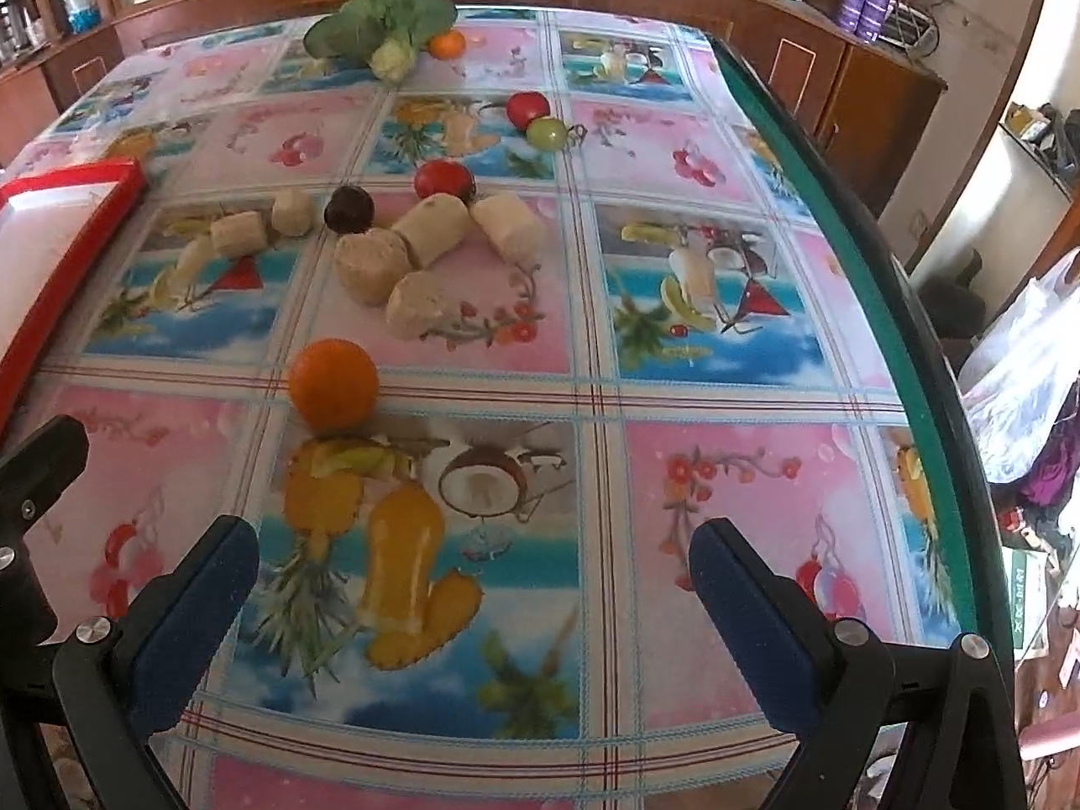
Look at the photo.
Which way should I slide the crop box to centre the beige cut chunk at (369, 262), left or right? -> left
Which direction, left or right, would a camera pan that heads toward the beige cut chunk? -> left
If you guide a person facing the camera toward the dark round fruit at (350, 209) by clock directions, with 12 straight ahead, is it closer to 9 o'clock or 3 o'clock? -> 3 o'clock
